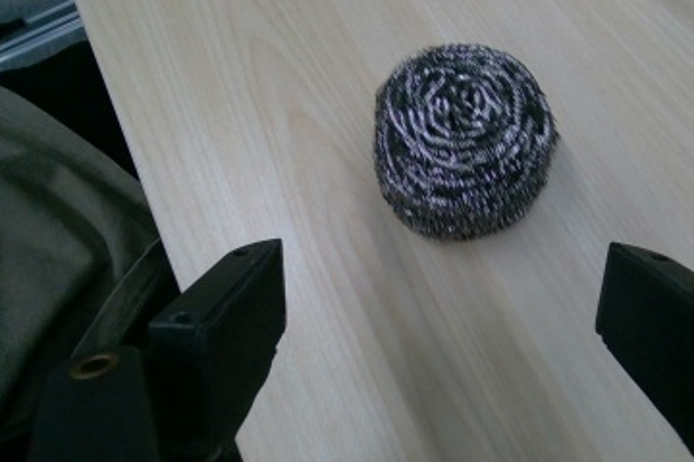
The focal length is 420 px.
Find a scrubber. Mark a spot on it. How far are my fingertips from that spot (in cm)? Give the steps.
Where the fingertips would meet: pixel (433, 255), depth ~ 11.2 cm
Scrubber: pixel (465, 135), depth ~ 12.2 cm
Ahead = object depth - fingertip depth = 12.2 - 11.2 = 1.0 cm
Right of the fingertips ~ 1.0 cm
Down from the fingertips ~ -3.4 cm
Straight-line distance = sqrt(ahead**2 + right**2 + down**2) = sqrt(1.0**2 + 1.0**2 + (-3.4)**2) = 3.7 cm
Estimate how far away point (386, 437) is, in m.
0.14
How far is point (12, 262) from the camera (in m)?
0.23
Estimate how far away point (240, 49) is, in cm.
18.2
